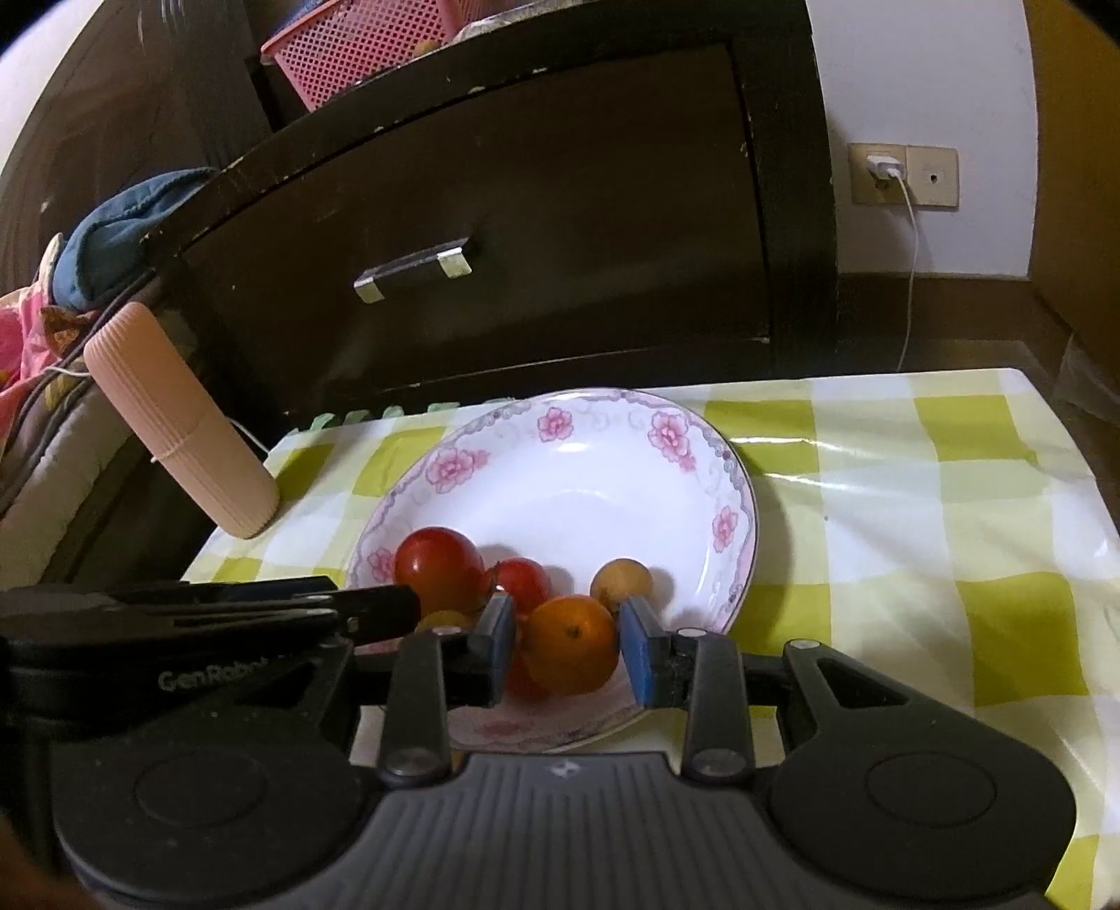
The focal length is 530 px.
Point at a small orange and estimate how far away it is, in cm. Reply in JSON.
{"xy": [569, 640], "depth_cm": 13.6}
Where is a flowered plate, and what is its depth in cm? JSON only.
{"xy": [573, 481], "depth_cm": 26.2}
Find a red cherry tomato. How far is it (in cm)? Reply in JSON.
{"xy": [523, 579], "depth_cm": 20.8}
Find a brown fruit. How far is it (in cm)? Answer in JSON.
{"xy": [620, 579], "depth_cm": 19.0}
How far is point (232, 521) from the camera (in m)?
0.325
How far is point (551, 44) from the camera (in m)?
0.207
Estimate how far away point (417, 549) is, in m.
0.212
